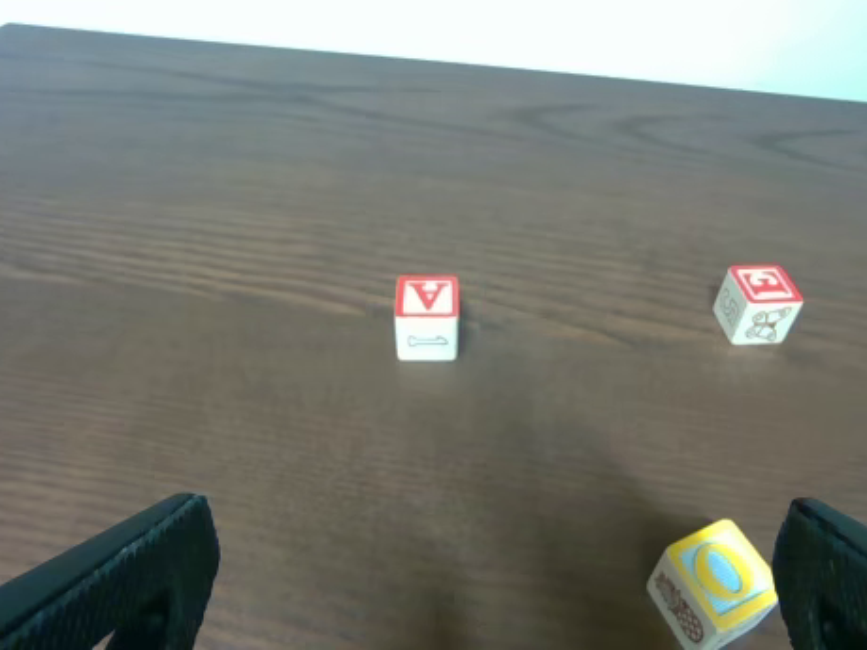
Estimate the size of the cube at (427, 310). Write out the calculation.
True size ≈ 4.2 cm
Endpoints: (427, 276), (427, 360)
Apparent size = 360 - 276 = 84 px
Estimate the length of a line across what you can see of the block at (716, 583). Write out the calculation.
True size ≈ 3.9 cm
Endpoints: (664, 615), (760, 558)
Apparent size = sqrt((760 - 664)^2 + (615 - 558)^2) = 112 px
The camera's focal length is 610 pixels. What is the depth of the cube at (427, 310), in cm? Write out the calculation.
Depth = focal length * true size / apparent size = 610 * 4.2 / 84 = 30.5 cm
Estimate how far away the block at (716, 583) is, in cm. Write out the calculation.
Depth = focal length * true size / apparent size = 610 * 3.9 / 112 = 21.2 cm
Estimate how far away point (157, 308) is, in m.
0.324
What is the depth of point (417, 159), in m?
0.449
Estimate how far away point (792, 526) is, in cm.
9.1
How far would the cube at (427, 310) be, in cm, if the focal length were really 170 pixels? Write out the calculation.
Depth = focal length * true size / apparent size = 170 * 4.2 / 84 = 8.5 cm
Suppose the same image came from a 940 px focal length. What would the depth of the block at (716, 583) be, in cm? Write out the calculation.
Depth = focal length * true size / apparent size = 940 * 3.9 / 112 = 32.7 cm
